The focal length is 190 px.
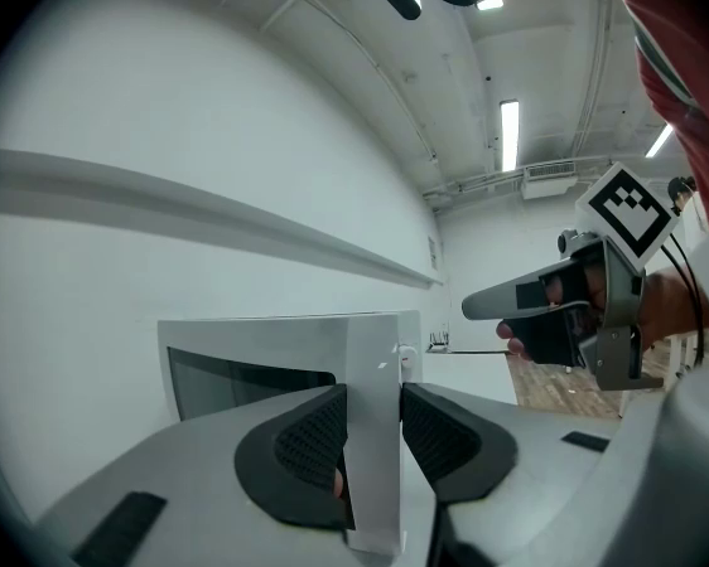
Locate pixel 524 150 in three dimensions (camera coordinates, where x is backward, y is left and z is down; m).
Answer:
(-1.832, -2.419, -2.013)

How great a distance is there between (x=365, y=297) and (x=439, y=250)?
2582 mm

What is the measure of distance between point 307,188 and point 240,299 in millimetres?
682

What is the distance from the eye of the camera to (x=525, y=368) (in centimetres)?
180.0

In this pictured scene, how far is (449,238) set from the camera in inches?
137.76

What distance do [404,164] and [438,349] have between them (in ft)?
8.874

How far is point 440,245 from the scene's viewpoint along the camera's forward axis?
3588 mm

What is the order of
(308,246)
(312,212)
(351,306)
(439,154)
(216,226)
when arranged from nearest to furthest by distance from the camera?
(216,226) < (312,212) < (308,246) < (351,306) < (439,154)

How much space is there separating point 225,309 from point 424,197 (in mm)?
3377

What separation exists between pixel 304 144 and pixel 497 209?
3.584 meters

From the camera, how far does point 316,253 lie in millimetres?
1177

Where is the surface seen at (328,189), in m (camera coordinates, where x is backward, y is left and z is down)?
(-1.146, 0.171, -0.596)

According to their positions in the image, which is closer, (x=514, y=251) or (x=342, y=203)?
(x=342, y=203)

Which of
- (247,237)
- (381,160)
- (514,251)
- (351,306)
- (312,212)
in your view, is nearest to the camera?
(247,237)

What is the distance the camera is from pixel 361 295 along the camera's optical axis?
149.7 cm

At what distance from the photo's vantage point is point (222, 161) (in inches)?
25.17

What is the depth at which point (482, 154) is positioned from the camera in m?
2.176

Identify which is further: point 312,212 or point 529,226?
point 529,226

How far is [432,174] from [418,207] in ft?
1.887

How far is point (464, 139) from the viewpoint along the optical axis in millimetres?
2009

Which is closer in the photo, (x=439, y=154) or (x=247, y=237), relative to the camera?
(x=247, y=237)

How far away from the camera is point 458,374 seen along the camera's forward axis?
61.9 cm

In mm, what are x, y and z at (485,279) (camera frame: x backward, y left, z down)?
(-3007, -2372, -98)
